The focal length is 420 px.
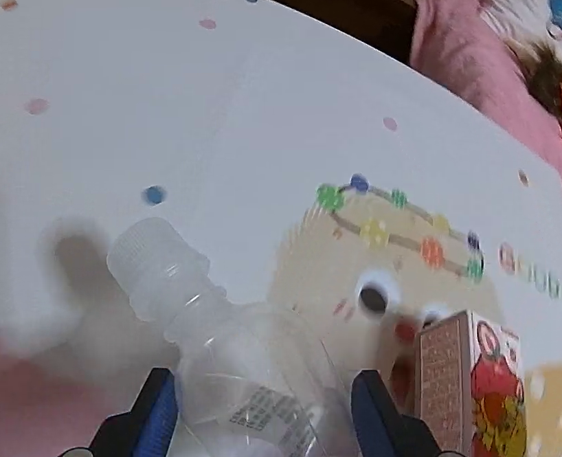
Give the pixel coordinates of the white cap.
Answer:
[141, 249]

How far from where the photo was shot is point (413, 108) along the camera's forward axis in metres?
0.304

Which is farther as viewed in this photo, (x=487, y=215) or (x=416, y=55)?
(x=416, y=55)

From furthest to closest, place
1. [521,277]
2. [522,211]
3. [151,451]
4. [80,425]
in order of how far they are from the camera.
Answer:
[522,211] > [521,277] > [80,425] > [151,451]

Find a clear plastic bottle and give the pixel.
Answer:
(254, 400)

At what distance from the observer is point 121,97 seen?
0.213m

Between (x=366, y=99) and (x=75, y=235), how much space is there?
0.210 m

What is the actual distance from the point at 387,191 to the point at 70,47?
21.1 cm

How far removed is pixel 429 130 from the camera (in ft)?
0.984

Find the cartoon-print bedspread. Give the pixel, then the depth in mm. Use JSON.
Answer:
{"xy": [96, 71], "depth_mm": 215}

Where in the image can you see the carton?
(474, 394)

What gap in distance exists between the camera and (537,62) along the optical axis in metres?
0.759

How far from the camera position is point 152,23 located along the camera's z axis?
9.74 inches

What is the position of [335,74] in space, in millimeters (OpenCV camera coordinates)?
(39, -109, 286)

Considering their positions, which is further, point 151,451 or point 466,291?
point 466,291

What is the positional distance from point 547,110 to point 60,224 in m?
0.920

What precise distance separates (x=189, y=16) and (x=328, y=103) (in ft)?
0.372

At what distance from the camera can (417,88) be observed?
32.0cm

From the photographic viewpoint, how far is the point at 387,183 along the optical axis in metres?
0.256

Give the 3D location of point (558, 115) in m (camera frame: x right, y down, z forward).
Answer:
(0.597, -0.259, 0.750)

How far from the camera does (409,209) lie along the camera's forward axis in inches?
9.97
